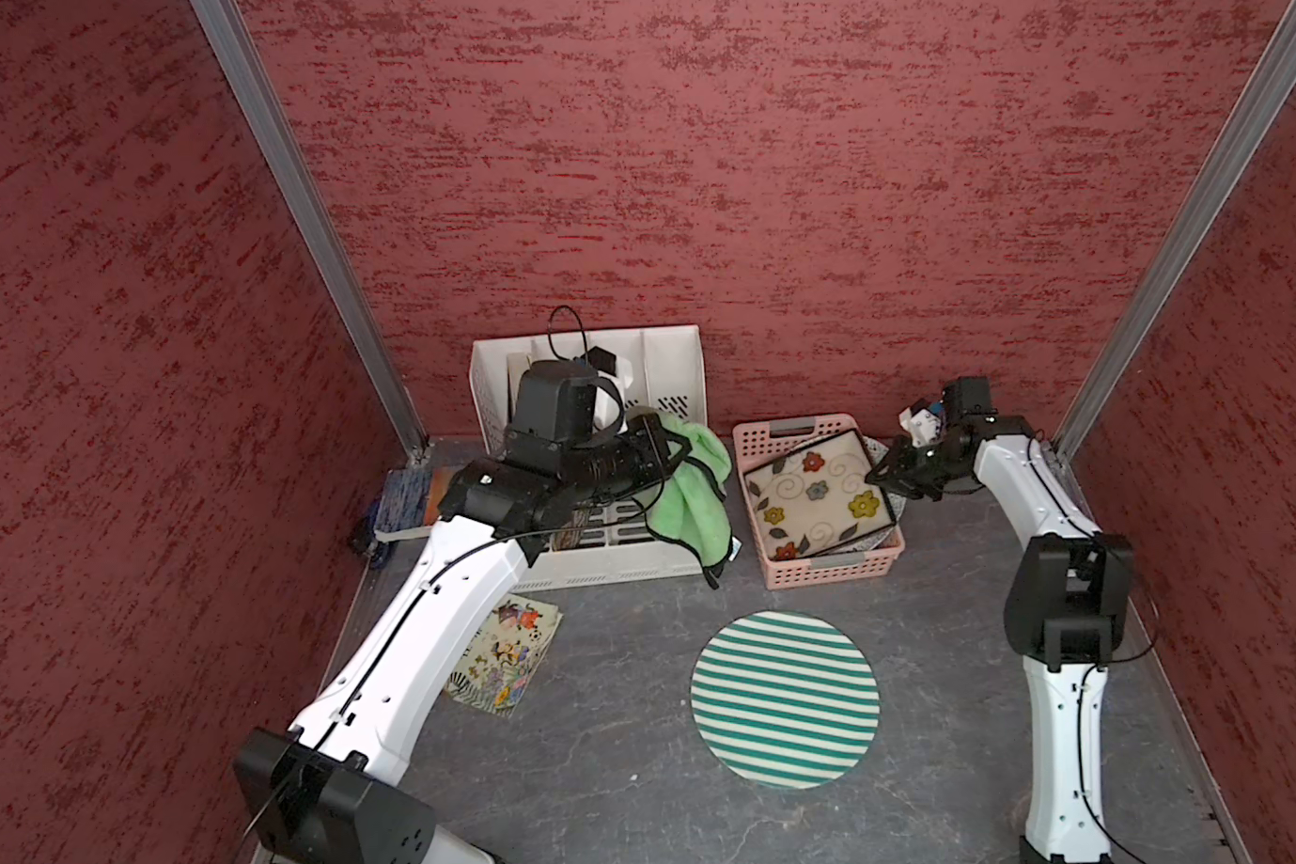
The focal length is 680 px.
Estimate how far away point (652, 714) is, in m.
0.914
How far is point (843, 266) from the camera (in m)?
0.992
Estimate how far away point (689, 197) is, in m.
0.914
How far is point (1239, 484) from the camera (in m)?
0.866
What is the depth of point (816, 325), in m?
1.077
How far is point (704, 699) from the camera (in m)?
0.923
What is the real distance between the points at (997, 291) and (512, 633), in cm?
88.5
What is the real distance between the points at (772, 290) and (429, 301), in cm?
52.9
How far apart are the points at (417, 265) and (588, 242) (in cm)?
26.1
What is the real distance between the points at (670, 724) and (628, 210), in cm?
69.8
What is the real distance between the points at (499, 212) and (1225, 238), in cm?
97.1
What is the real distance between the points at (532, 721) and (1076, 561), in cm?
68.3
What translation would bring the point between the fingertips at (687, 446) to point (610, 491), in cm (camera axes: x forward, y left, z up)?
-10.2, 6.9, -5.1
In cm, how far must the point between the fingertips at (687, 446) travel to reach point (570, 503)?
20.9
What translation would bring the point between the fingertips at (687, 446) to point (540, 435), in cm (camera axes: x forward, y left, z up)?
-19.3, 11.2, -0.8
